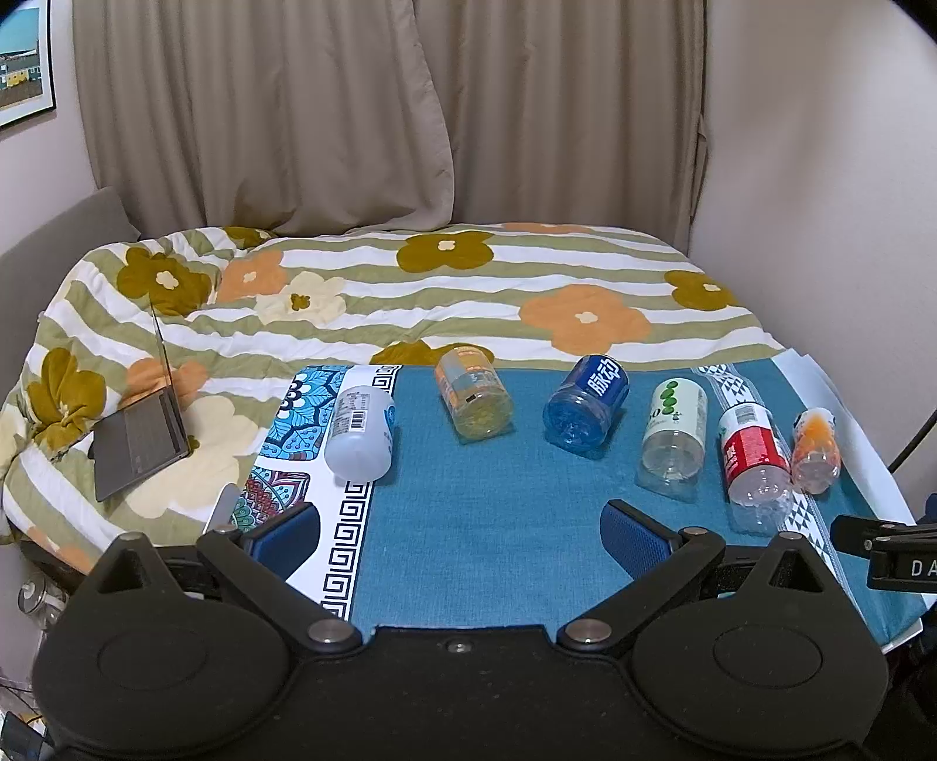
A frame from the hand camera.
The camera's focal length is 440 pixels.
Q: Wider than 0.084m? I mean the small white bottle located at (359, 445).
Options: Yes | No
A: No
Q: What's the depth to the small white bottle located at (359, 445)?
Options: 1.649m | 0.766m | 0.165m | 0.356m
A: 0.356m
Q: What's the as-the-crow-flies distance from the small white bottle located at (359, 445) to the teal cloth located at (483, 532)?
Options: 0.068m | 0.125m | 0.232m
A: 0.125m
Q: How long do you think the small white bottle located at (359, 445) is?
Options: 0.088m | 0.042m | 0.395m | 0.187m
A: 0.088m
